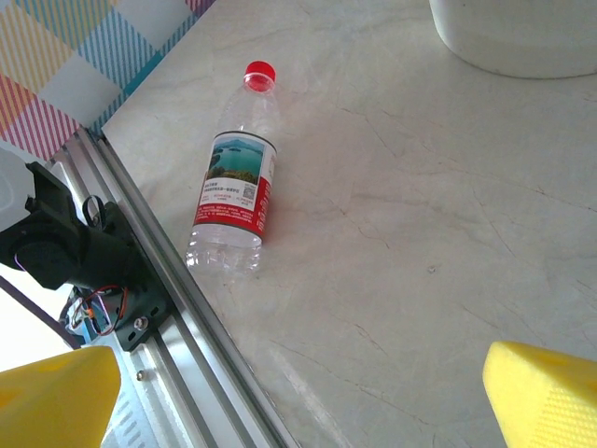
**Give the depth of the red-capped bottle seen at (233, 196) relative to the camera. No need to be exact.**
The camera is 12in from the red-capped bottle seen at (233, 196).

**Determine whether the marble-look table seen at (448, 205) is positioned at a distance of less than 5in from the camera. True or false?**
False.

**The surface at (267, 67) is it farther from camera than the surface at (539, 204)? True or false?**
True.

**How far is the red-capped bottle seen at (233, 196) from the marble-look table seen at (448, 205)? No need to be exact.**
7in

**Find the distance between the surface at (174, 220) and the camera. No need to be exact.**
About 16in.

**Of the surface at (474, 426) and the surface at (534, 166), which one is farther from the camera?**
The surface at (534, 166), I'd say.

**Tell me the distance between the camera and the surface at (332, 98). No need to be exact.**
Approximately 15in.

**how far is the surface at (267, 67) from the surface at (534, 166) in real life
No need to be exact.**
Roughly 10in.

